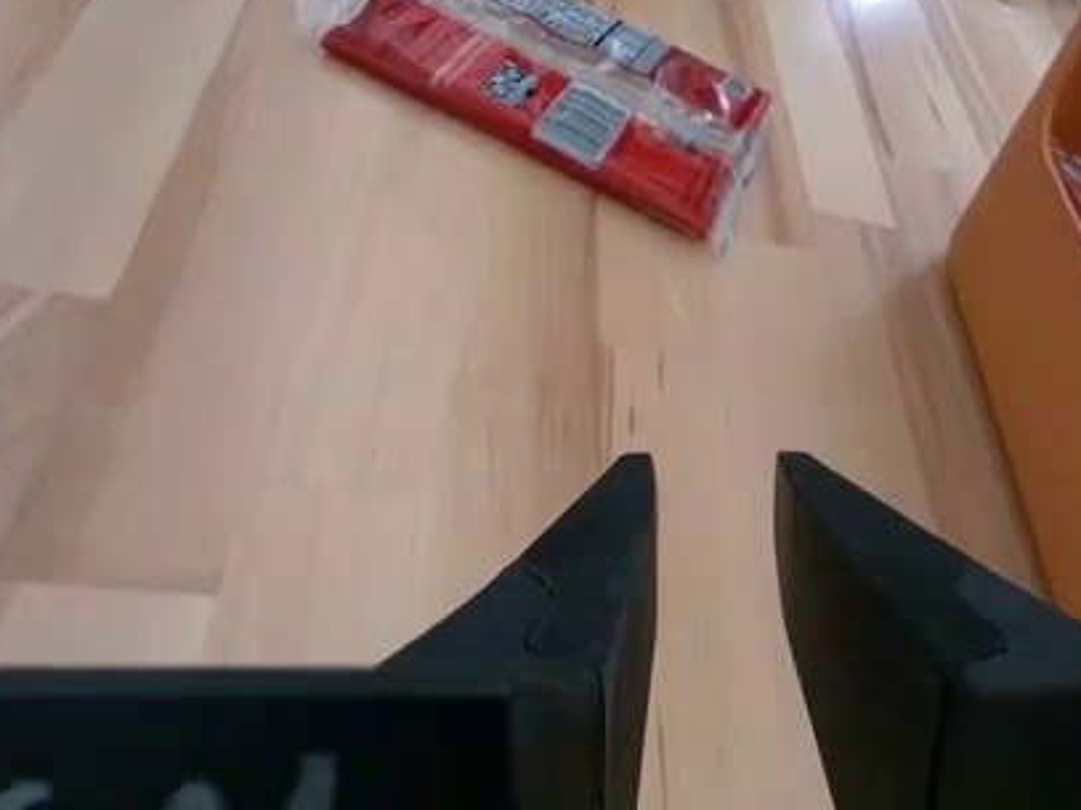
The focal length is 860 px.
The barcode at 580,128 measures 2.7 cm across.
In camera coordinates, the barcode at 580,128 has a depth of 32.2 cm.
